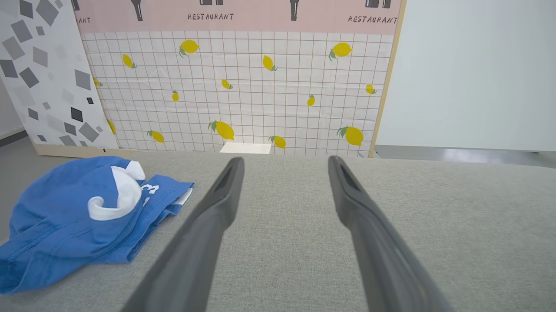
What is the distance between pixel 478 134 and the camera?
106.3 cm

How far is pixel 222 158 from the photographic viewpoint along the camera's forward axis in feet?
1.50

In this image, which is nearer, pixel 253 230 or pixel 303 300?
pixel 303 300

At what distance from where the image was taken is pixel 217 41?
81.0 cm

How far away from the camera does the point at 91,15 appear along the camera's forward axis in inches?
31.41

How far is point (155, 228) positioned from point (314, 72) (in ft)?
2.50

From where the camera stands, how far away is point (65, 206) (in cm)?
23.5

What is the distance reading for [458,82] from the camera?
95.8 centimetres

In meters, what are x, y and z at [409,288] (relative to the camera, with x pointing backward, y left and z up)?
(-0.049, -0.032, -0.034)

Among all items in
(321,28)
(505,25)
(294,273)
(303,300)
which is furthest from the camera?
(505,25)

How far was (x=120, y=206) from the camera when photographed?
242mm

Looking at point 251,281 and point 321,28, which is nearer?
point 251,281

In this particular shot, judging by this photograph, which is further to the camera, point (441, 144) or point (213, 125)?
point (441, 144)

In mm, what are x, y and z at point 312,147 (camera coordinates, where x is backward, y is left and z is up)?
(-987, -169, 0)

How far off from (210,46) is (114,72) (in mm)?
458

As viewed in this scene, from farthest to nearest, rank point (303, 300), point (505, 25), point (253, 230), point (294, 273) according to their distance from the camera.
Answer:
point (505, 25)
point (253, 230)
point (294, 273)
point (303, 300)

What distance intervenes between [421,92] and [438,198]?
33.99 inches

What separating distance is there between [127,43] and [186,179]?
0.80 metres

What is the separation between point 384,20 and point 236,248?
2.860ft

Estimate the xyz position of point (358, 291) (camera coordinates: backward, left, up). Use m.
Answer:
(-0.205, -0.081, -0.143)

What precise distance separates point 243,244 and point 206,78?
78.8cm

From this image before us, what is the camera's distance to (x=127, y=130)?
3.392ft

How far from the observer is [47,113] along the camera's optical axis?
103.6 centimetres
